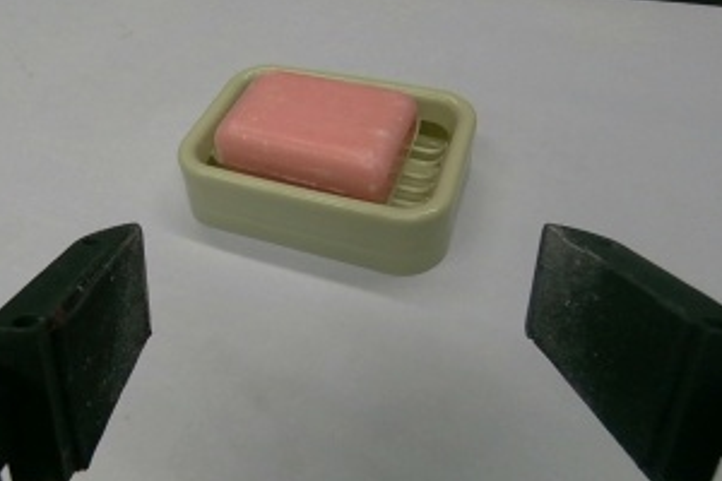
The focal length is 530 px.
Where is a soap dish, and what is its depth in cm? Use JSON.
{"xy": [391, 236], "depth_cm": 20.4}
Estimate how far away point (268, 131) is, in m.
0.217
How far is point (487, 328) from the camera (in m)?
0.199
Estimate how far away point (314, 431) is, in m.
0.181
